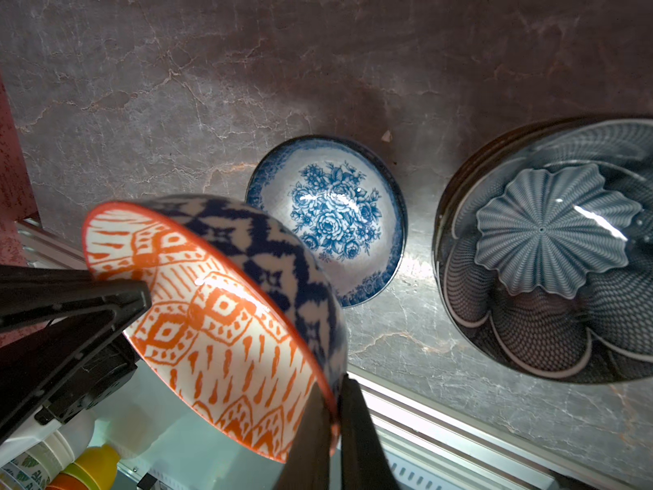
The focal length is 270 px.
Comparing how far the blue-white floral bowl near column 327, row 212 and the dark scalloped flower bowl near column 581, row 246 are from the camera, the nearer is the dark scalloped flower bowl.
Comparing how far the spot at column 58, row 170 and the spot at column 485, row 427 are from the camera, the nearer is the spot at column 485, row 427.
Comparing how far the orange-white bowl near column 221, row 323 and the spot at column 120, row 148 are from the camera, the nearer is the orange-white bowl near column 221, row 323.
